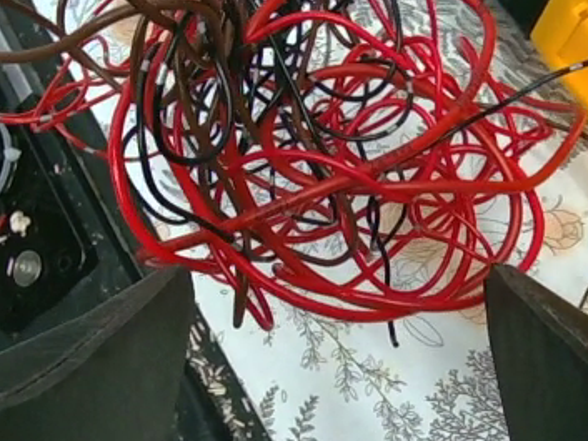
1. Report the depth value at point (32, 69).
~16.5 inches
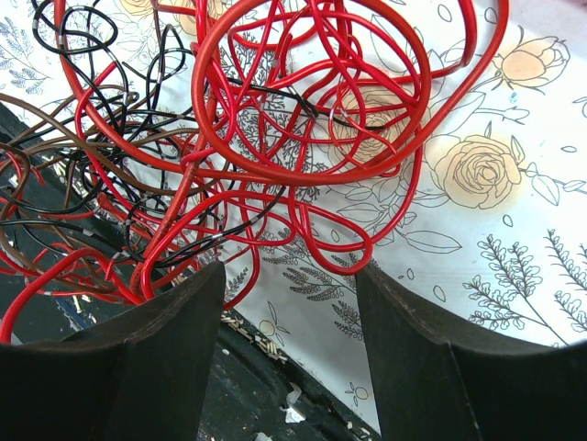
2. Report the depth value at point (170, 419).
~3.3 inches
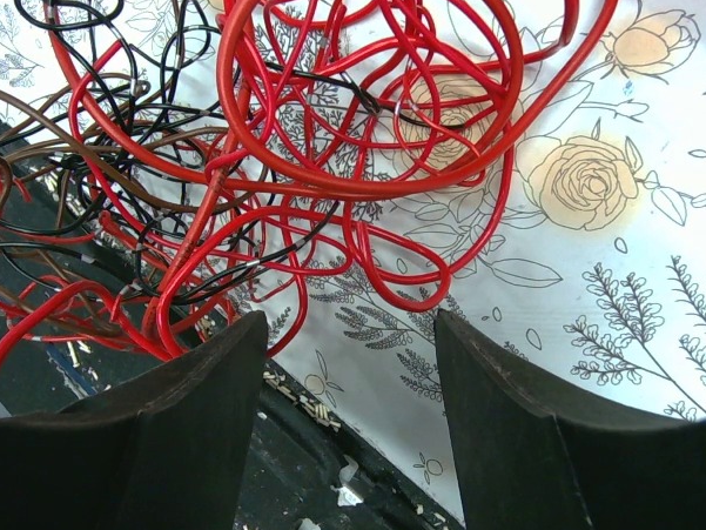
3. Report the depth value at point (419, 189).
~4.7 inches
